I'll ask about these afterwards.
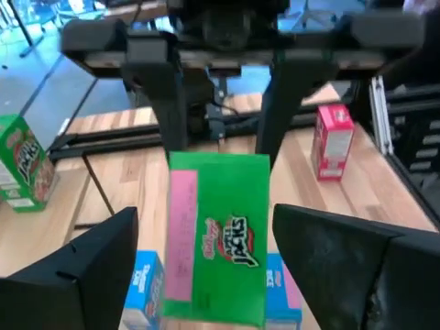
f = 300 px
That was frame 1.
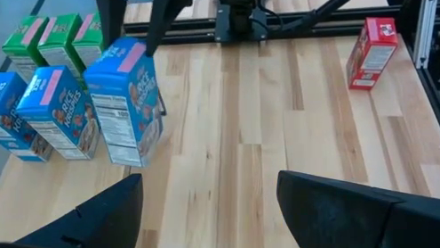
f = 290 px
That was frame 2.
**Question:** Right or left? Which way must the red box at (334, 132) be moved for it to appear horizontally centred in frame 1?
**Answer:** Left.

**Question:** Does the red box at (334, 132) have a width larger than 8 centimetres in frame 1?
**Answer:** No.

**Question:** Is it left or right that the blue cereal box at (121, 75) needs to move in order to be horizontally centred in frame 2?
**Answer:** Right.

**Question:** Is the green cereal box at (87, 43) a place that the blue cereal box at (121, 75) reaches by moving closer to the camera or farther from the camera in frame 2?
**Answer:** Farther.

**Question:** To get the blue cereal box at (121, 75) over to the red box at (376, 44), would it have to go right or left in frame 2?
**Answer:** Right.

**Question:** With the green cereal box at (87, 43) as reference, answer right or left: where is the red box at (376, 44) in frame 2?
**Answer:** Right.

